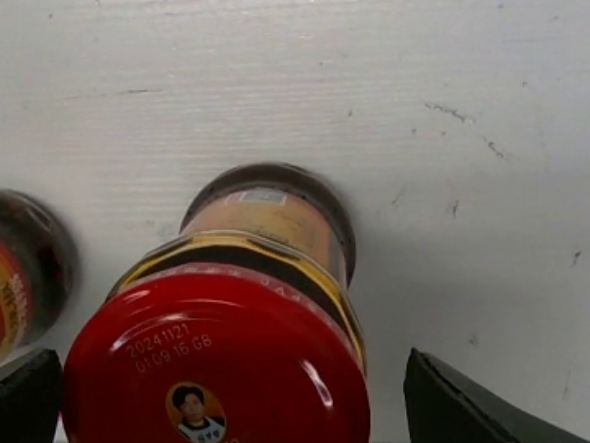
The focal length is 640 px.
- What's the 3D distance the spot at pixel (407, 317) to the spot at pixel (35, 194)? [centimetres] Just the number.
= 16.0
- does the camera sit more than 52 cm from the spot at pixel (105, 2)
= No.
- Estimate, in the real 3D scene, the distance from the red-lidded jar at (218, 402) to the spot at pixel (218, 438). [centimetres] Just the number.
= 0.9
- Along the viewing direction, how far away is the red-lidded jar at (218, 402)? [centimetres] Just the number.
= 12.6
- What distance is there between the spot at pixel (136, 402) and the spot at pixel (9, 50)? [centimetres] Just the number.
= 17.2
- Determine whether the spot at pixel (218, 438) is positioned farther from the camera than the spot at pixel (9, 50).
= No.
